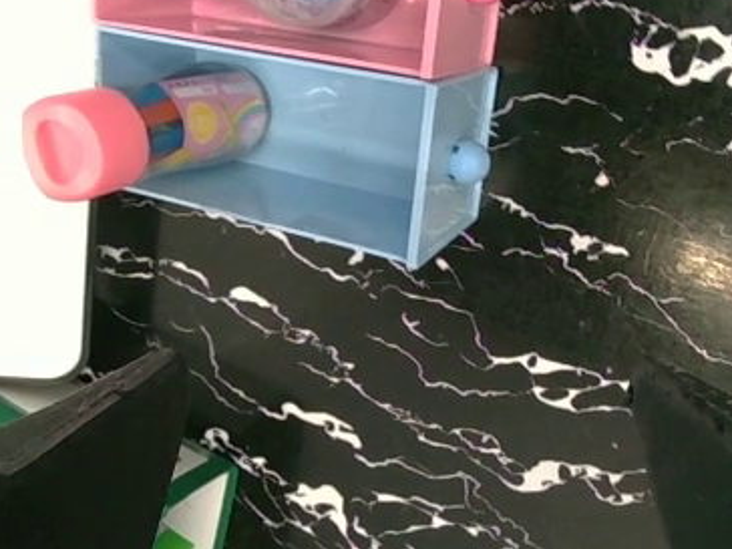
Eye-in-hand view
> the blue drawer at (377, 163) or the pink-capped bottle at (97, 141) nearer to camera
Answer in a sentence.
That's the pink-capped bottle.
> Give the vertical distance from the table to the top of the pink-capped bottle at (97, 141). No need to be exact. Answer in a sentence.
Its top is 14 centimeters up.
